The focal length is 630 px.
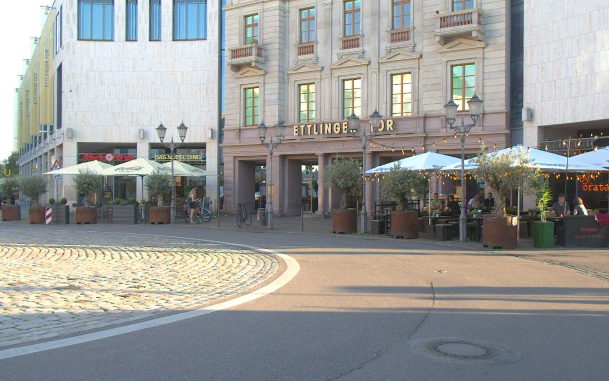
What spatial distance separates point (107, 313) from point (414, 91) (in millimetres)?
26176

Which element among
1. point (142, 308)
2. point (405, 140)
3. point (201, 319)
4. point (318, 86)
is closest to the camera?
point (201, 319)

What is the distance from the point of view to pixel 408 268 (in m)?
12.2

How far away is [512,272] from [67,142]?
33145 mm

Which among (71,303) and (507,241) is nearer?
(71,303)

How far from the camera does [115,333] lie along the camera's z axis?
6364mm

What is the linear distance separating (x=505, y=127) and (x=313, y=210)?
1294 cm

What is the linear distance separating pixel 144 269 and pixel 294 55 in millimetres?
26156

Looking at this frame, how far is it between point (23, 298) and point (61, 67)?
3533 centimetres

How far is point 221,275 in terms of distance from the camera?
35.6 feet

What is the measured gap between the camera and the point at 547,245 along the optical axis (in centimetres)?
1818

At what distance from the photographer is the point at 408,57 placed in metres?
31.6

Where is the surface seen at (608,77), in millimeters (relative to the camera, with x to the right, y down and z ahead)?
(11970, -4227, 24789)

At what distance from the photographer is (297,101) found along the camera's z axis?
1406 inches

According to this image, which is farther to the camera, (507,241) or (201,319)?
(507,241)

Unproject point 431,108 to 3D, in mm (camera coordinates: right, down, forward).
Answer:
(6155, -3809, 30494)

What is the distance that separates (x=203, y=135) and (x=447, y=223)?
843 inches

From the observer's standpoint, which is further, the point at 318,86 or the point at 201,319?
the point at 318,86

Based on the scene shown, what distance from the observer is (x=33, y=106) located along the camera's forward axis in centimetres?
5228

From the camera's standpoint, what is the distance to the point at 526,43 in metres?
28.2

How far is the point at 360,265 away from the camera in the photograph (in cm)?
1259

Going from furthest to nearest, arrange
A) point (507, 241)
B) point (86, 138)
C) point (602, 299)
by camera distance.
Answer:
point (86, 138) → point (507, 241) → point (602, 299)

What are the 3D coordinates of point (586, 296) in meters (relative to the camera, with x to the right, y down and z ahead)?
(4.23, 1.51, 9.45)
